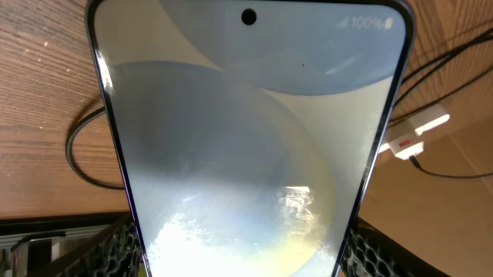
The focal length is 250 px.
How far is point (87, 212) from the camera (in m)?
0.36
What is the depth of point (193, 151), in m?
0.07
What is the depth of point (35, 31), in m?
0.12
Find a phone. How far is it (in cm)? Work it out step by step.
Pixel: (250, 84)
Edges: (113, 138), (380, 138)
Apparent span = 380 − 113 = 267 px
Physical span ≈ 7.5 cm
Distance = focal length × physical span / apparent span = 250 × 7.5 / 267 = 7.0 cm
